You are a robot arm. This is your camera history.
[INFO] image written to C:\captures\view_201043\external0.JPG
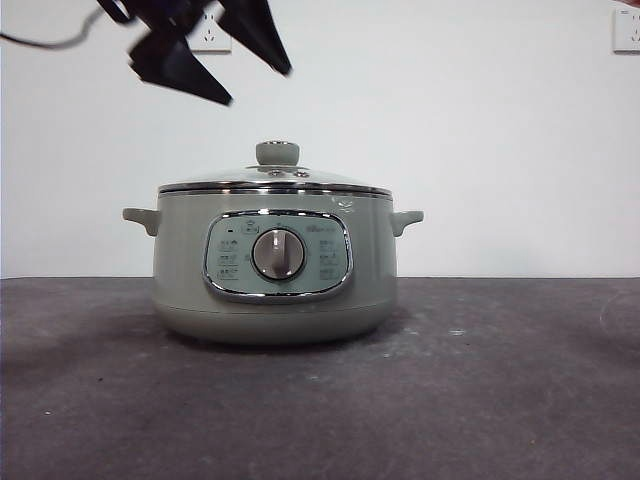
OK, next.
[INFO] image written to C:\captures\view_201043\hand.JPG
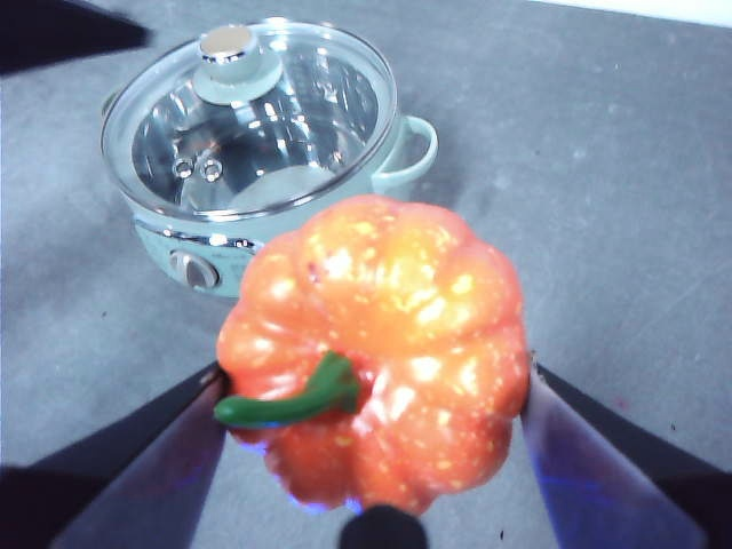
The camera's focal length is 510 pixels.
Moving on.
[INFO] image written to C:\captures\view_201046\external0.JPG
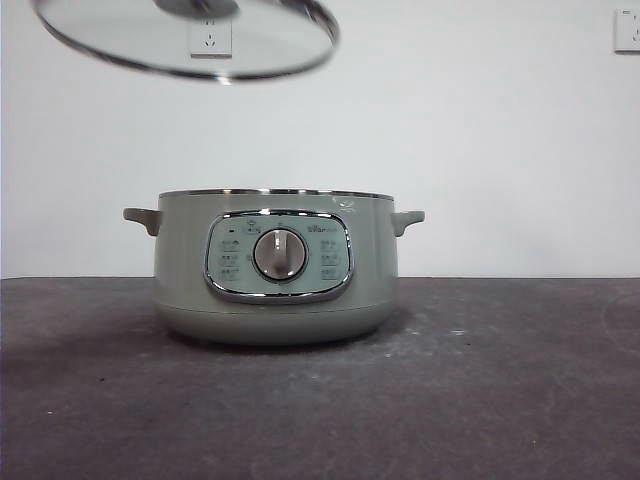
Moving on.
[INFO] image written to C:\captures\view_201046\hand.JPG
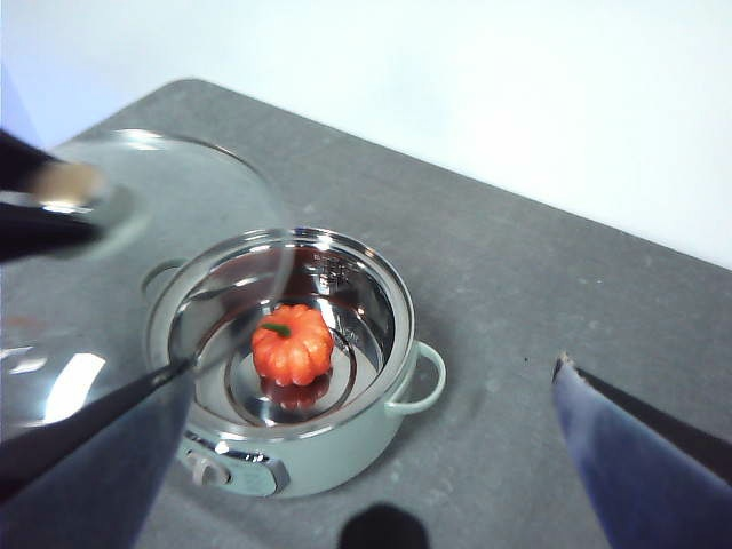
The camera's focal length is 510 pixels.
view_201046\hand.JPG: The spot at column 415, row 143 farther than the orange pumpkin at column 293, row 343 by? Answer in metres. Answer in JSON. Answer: {"result_m": 0.379}
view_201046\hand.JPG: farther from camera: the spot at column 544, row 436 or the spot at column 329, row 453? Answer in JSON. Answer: {"result": "spot at column 544, row 436"}
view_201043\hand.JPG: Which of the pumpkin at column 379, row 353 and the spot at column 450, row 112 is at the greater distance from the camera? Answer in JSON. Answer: {"result": "spot at column 450, row 112"}
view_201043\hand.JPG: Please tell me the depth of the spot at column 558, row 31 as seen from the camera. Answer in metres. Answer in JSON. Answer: {"result_m": 0.672}
